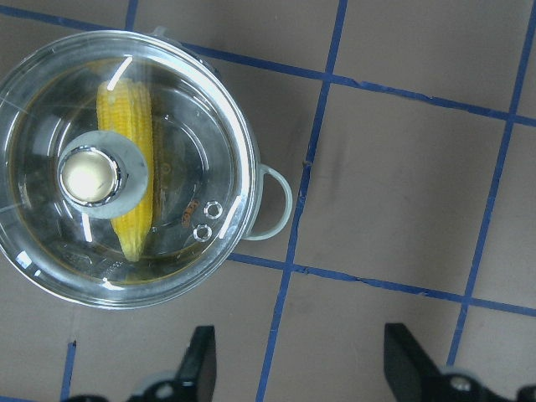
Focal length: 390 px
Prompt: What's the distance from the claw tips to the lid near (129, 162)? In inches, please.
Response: Roughly 8.2 inches.

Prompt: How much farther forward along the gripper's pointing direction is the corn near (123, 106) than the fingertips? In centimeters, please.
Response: Roughly 22.2 centimeters.

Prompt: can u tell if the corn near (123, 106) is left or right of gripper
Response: Left.

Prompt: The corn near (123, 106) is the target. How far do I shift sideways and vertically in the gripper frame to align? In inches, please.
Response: Left 6.0 inches, then up 5.1 inches.

